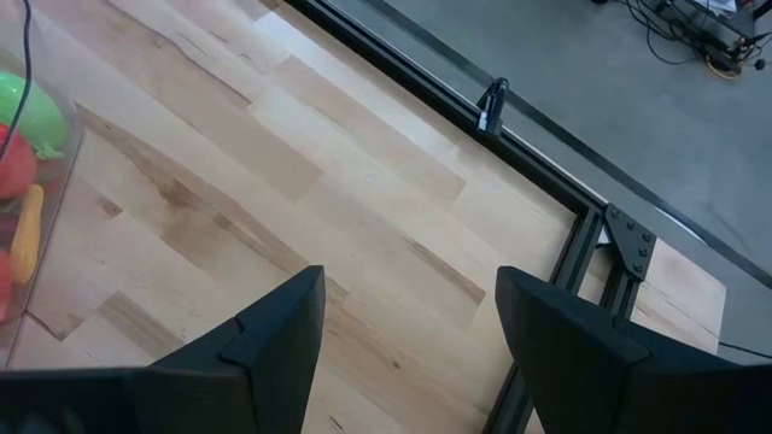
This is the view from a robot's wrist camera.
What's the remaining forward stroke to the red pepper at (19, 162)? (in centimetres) ~14.9cm
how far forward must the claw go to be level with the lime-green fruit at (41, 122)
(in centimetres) ~20.3cm
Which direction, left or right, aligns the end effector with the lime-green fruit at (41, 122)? left
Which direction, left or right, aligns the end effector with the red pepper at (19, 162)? left
